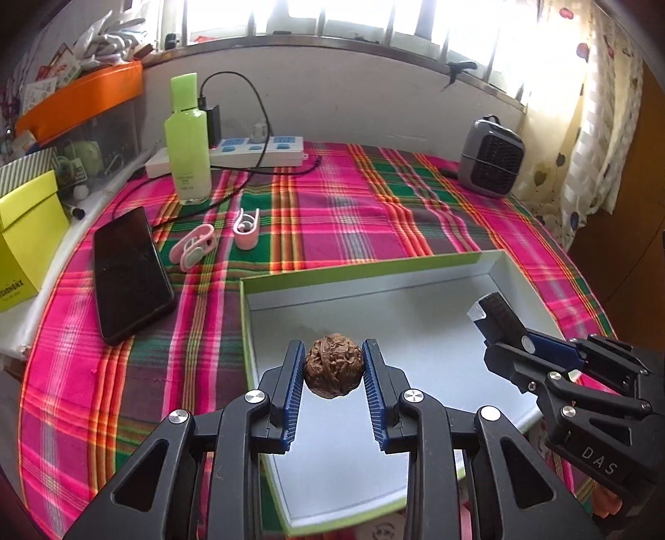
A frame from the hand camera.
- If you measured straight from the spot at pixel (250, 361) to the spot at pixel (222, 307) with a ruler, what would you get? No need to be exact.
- about 6 cm
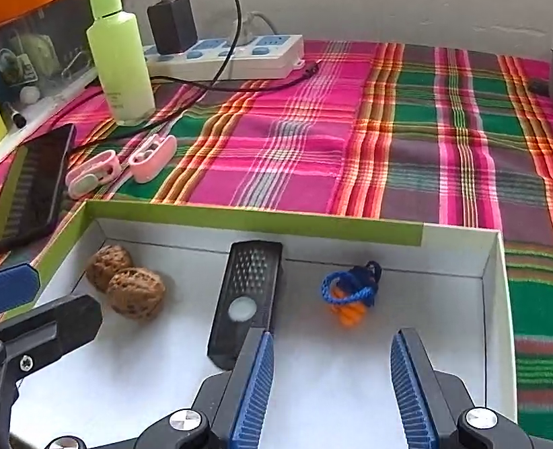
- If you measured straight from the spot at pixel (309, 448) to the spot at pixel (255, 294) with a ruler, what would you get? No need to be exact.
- about 7 cm
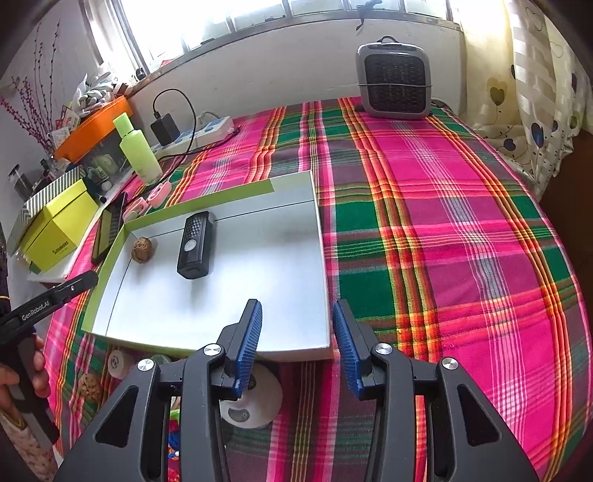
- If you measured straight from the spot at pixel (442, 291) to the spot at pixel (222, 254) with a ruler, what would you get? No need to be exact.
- about 18 cm
